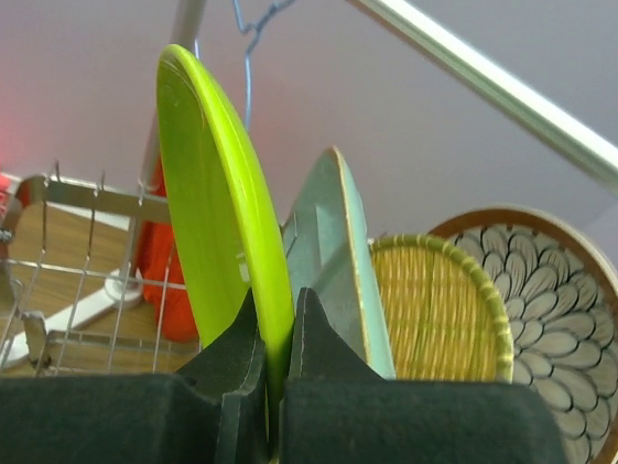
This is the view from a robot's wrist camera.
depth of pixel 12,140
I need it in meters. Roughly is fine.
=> The depth is 0.67 meters.
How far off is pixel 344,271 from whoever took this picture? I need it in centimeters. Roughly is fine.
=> Pixel 344,271 sits about 26 centimeters away.
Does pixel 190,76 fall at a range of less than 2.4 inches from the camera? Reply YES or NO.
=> NO
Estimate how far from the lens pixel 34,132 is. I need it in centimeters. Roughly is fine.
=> I'd say 65 centimeters.
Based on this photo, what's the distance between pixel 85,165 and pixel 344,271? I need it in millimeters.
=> Straight line: 593 millimeters.
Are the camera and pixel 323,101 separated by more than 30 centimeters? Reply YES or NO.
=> YES
